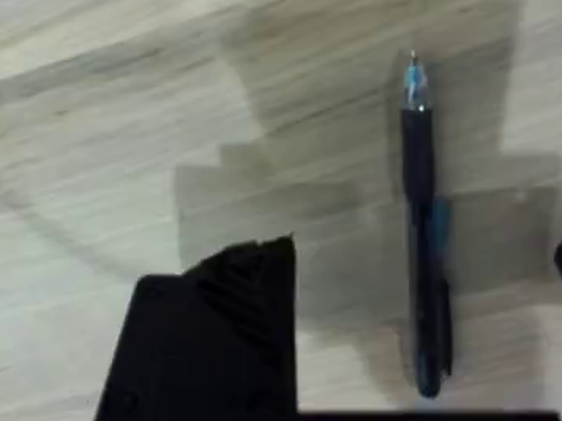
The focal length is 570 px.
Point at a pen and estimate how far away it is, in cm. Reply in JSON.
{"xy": [422, 229], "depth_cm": 21.3}
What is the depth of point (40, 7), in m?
0.189
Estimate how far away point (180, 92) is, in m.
0.201
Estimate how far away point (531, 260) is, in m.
0.228
